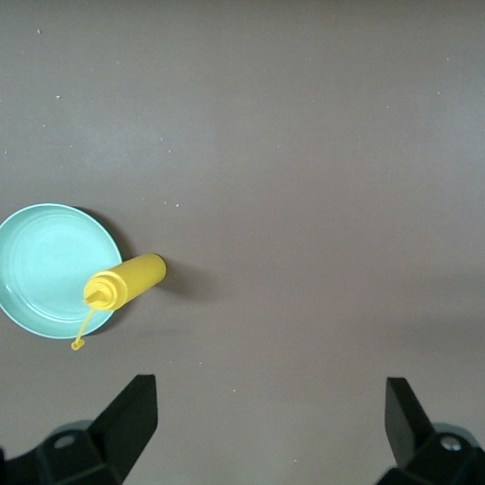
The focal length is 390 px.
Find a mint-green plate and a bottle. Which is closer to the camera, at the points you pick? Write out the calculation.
Mint-green plate: at (45, 252), depth ≈ 57.1 cm
Bottle: at (117, 285), depth ≈ 43.7 cm
Depths: 43.7 < 57.1
Closer: bottle
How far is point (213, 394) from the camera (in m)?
0.604
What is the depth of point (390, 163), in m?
0.549
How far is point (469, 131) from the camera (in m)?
0.541
